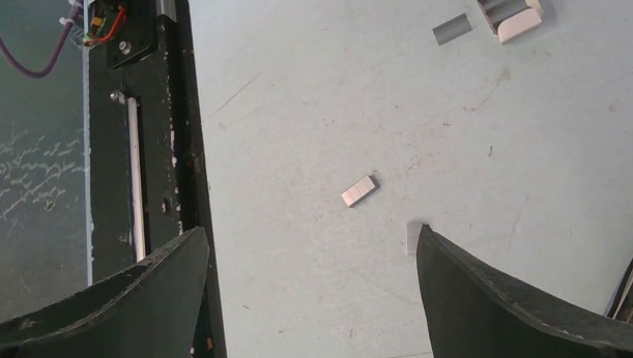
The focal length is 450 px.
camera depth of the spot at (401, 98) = 349 millimeters
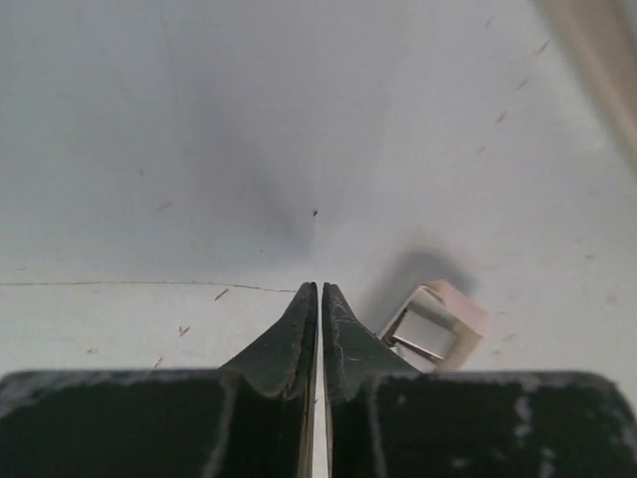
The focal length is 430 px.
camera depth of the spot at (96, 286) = 151 millimeters
